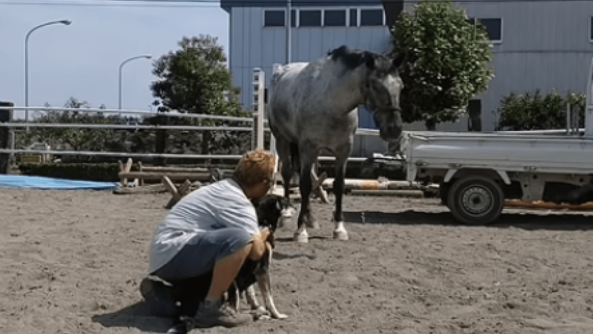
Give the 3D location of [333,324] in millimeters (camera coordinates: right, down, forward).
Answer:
(246, 1032, 5920)

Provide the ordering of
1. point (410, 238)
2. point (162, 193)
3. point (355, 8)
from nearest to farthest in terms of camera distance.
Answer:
point (410, 238)
point (162, 193)
point (355, 8)

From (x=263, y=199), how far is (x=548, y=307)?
2169 millimetres

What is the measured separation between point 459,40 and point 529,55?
660 centimetres

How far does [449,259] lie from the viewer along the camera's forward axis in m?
8.32

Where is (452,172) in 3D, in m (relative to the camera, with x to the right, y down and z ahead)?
(2.05, 0.07, 11.91)

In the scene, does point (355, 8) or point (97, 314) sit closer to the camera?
point (97, 314)

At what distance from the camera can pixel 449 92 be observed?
26.6m

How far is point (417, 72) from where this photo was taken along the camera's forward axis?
86.9 ft

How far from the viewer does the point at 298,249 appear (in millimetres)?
8789

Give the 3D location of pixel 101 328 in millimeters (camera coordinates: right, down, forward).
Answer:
(-1227, 1017, 5692)

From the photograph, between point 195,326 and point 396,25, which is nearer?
point 195,326

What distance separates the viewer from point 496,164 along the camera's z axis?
11.8m

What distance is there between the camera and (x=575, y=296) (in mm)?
6804

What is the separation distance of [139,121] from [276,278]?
16.6m

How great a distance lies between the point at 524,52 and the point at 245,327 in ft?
93.3

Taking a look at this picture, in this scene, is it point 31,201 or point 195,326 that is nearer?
point 195,326

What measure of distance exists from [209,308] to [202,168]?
11475mm

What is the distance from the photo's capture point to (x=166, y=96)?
41307mm

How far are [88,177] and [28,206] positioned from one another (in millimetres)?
6868

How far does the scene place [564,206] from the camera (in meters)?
12.1

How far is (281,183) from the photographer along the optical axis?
15.3 m

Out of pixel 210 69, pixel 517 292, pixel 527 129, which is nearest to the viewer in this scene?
pixel 517 292
